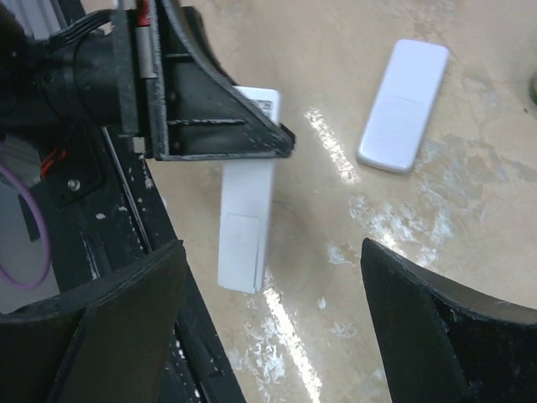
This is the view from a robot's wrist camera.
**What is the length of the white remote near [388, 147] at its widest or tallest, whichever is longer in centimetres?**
Approx. 13.4 cm.

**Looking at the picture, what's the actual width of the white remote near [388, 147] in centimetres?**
Approx. 5.2 cm.

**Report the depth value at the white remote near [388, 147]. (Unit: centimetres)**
Approx. 31.0 cm.

